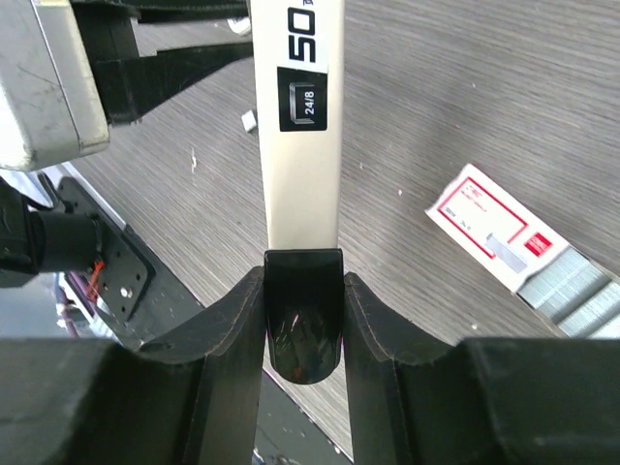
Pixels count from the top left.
<question>How far off is the spot at pixel [237, 37] from whoever took this picture? Reply in plain English.</question>
<answer>It's about 13.0 inches away.</answer>
<question>Straight-line distance, the counter at [436, 98] to the opened stapler at [302, 175]? Reply in plain English.</question>
<answer>approx 6.5 inches</answer>
<question>Compute the depth of the spot at pixel [460, 18] in camera coordinates. Reply in plain English.</question>
<answer>9.3 inches.</answer>
<question>How far does the camera sit from the red-and-white box at [489, 228]? Reply in plain English.</question>
<answer>Roughly 8.3 inches.</answer>
<question>If I'm looking through this camera, how far away is the spot at pixel [457, 200]? Reply in plain English.</question>
<answer>It's 8.7 inches away.</answer>
<question>How far is the counter at [436, 98] from where the picture was taken? Reply in plain English.</question>
<answer>About 9.5 inches.</answer>
<question>Along the viewing direction, how far away is the opened stapler at [302, 175]? Reply in plain English.</question>
<answer>Estimated at 4.5 inches.</answer>
<question>Where along the depth axis is the spot at pixel [295, 242], counting from the camera? Reply in plain English.</question>
<answer>Somewhere near 4.9 inches.</answer>
